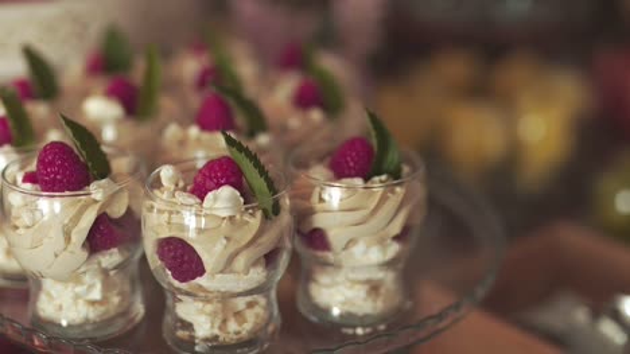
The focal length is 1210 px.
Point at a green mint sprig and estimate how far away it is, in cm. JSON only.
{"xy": [255, 175], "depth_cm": 48.1}
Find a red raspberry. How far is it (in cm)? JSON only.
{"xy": [61, 168], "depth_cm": 48.7}
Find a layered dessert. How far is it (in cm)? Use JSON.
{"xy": [357, 226], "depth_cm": 50.4}
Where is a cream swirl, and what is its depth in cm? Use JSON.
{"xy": [213, 234], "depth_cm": 46.9}
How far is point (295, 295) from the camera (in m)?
0.548
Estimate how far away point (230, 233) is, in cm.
47.0
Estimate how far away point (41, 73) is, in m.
0.628
